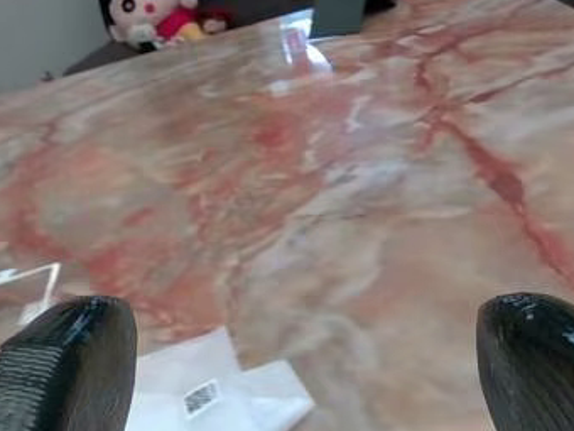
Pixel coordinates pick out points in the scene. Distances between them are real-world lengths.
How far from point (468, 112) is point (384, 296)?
0.709 ft

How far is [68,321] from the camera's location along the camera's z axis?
0.277 feet

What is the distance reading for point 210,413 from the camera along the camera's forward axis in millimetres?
251

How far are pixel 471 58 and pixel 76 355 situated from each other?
0.555m

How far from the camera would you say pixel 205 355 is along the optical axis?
288mm

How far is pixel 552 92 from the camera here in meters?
0.470

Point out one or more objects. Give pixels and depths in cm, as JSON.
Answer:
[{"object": "flat white wrapper", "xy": [203, 411], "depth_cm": 25.3}]

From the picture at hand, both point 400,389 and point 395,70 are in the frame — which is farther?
point 395,70

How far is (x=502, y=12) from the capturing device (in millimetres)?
699

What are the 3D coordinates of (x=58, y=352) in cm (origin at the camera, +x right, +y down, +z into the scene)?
(-2.6, 1.5, 7.4)

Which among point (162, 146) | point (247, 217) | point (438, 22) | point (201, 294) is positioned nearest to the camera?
point (201, 294)

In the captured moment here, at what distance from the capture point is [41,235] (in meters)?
0.468

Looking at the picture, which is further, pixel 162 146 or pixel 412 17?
pixel 412 17

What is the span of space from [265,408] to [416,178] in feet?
0.638

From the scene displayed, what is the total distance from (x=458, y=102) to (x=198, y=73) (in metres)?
0.391

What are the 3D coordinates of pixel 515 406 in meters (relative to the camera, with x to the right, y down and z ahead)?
(0.030, 0.025, 0.091)

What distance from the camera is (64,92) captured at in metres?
0.912

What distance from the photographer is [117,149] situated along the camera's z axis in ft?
1.994
